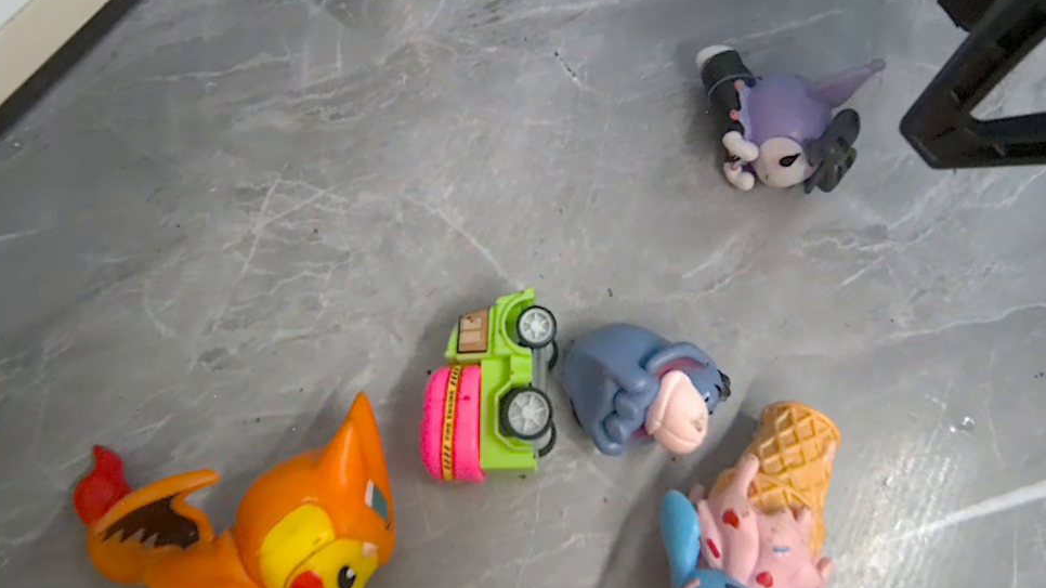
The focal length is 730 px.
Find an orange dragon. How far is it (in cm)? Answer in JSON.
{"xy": [288, 571], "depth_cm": 16.7}
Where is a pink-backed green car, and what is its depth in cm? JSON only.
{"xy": [491, 431], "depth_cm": 19.7}
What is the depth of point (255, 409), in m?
0.216
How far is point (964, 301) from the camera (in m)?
0.251
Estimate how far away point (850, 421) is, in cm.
23.3
